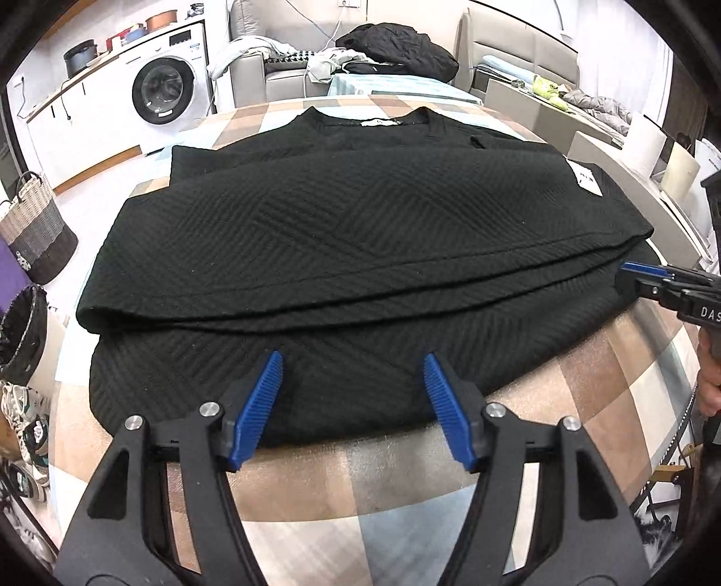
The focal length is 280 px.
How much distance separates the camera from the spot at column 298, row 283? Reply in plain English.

That's 15.5cm.

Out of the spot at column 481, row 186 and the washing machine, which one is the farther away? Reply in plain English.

The washing machine is further away.

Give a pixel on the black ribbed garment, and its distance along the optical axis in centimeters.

column 360, row 235, 17.5cm

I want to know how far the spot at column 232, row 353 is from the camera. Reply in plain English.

13.3cm, roughly.

